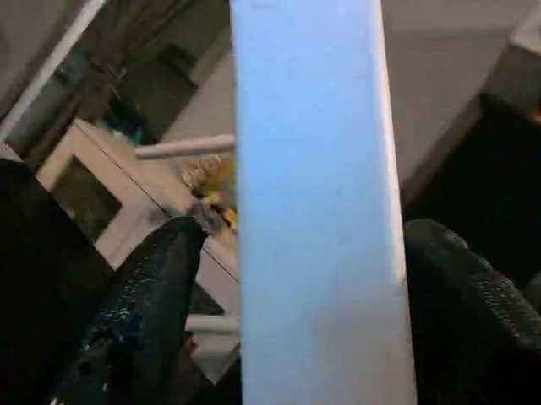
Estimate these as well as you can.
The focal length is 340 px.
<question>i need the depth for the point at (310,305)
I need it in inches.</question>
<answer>2.8 in</answer>
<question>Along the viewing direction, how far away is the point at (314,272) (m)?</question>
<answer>0.071 m</answer>
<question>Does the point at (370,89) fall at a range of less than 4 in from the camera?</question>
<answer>Yes</answer>
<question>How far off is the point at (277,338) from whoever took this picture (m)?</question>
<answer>0.070 m</answer>
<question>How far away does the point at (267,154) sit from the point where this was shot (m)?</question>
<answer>0.077 m</answer>
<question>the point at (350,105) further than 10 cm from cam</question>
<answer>No</answer>
